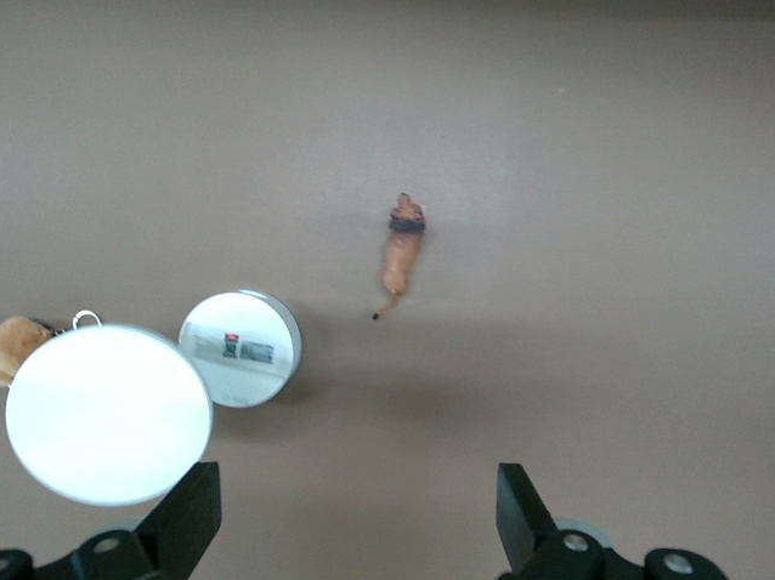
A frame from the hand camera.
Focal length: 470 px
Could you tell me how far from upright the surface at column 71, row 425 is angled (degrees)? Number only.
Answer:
82
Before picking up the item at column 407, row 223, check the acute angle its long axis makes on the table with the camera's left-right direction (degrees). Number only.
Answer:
76
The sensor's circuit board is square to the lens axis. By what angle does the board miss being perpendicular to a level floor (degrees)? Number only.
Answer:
83
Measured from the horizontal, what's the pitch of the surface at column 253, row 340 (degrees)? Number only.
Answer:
7
